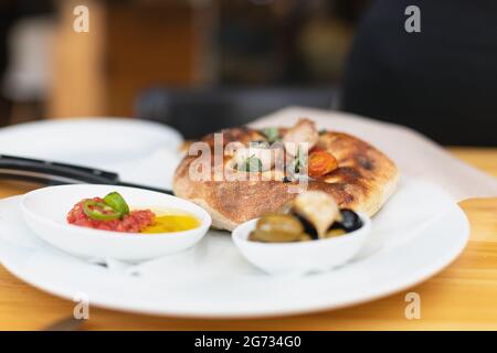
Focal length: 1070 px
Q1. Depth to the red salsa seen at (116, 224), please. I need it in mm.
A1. Roughly 605mm

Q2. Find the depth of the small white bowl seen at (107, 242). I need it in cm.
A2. Roughly 57.8cm

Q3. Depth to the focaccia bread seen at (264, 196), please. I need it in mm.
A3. Roughly 651mm

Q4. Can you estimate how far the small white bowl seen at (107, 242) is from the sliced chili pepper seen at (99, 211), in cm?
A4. Roughly 3.5cm

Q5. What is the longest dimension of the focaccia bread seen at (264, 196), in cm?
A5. Roughly 14.1cm

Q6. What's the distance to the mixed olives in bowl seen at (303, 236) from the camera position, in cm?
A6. Roughly 57.6cm

